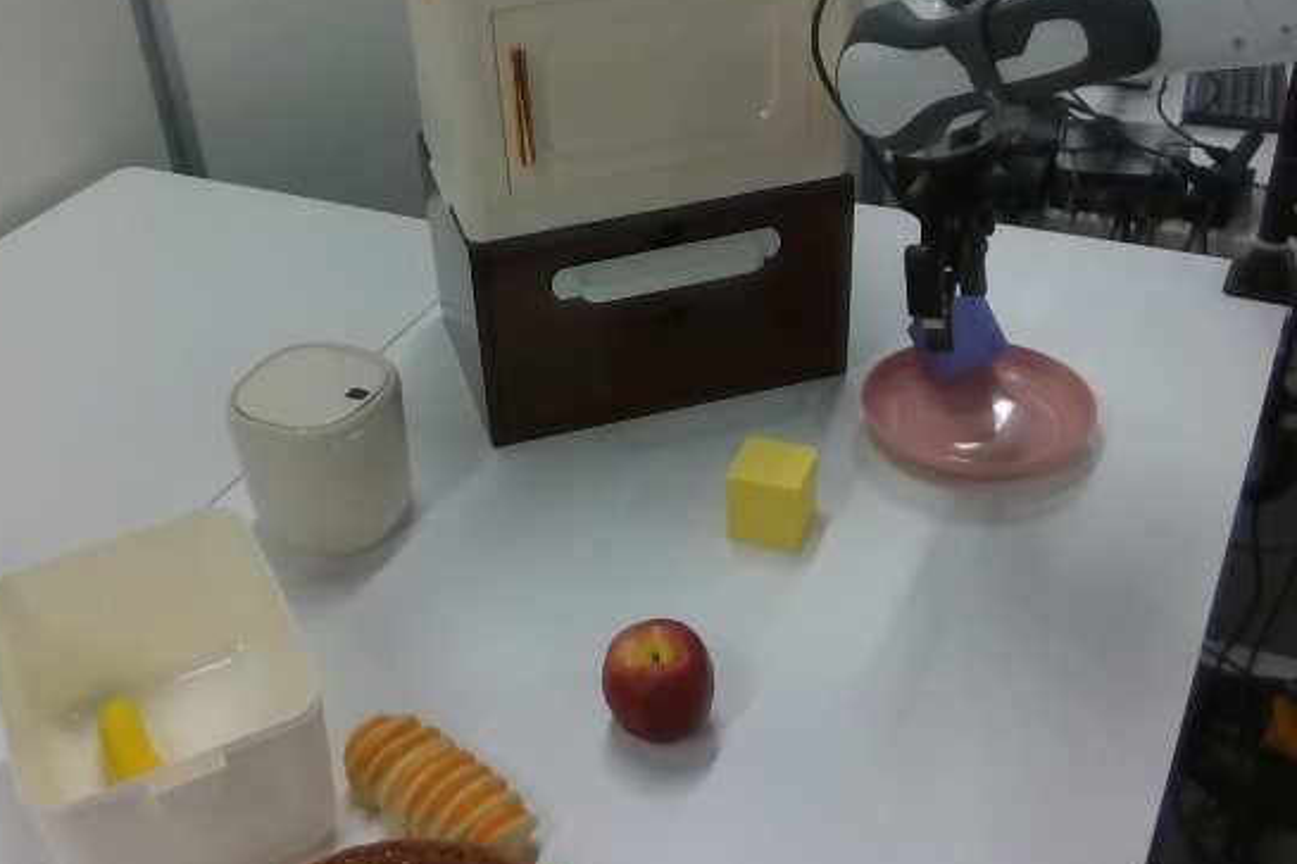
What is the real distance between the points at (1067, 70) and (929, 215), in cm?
30.0
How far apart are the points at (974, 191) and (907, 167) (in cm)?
5.4
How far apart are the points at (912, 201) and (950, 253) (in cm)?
5.3
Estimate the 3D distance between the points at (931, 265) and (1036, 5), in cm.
31.0
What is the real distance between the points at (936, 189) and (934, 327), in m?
0.115
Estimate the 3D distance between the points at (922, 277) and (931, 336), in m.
0.065
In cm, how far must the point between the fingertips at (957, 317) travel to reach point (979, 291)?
4.4
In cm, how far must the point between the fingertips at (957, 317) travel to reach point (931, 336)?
5.9
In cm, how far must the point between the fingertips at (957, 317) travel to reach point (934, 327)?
6.2
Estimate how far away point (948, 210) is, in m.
1.126
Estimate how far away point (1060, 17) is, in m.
0.828
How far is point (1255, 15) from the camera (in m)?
0.753
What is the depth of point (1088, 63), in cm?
82.5
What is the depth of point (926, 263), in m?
1.122
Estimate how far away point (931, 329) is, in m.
1.167
